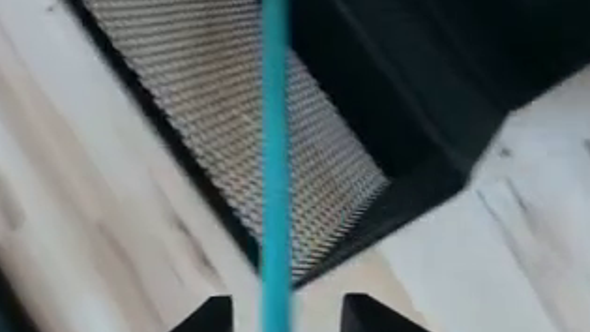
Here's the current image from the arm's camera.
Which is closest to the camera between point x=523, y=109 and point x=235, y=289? point x=523, y=109
